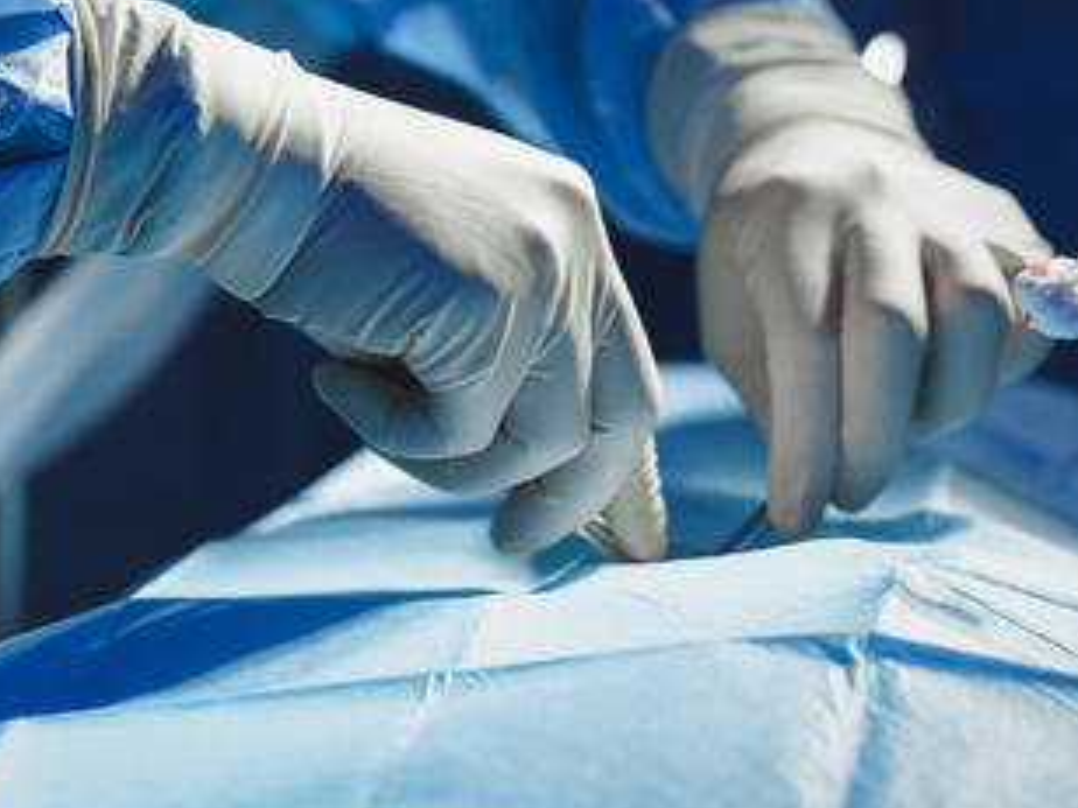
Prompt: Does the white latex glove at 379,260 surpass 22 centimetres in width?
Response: no

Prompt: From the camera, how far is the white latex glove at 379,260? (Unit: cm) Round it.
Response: 85 centimetres

